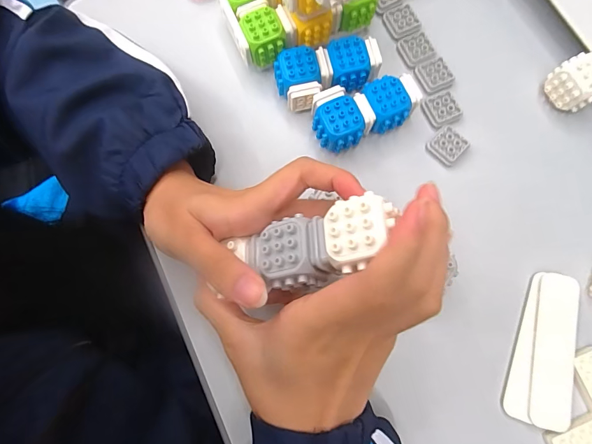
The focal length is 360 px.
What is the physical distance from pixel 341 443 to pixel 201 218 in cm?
14.1

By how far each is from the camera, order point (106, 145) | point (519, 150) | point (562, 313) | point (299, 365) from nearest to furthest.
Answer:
point (299, 365) < point (106, 145) < point (562, 313) < point (519, 150)

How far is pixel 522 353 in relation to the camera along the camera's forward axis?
10.63 inches

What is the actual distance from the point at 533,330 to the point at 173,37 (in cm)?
38.6

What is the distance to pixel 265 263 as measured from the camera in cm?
18.7

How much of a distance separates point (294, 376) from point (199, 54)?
0.281 m

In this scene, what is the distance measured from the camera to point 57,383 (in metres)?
0.221

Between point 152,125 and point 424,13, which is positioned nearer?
point 152,125

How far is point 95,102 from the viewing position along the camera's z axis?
0.243 metres

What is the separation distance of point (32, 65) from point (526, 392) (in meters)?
0.416

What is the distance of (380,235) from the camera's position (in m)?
0.162

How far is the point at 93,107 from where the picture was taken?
0.239 meters

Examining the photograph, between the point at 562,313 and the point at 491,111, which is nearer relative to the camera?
the point at 562,313

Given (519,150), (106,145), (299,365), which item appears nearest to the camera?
(299,365)

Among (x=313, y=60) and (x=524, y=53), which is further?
(x=524, y=53)

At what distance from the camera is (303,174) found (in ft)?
0.641

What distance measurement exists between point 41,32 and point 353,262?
0.264 meters

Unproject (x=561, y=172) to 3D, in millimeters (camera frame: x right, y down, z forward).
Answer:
(222, -41, 306)

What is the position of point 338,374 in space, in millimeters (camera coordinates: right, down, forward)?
(21, 77, 185)

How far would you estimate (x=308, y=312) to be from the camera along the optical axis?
0.556 feet

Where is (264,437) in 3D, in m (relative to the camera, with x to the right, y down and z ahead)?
(-0.017, 0.117, 0.199)

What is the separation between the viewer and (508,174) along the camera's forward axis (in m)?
0.304
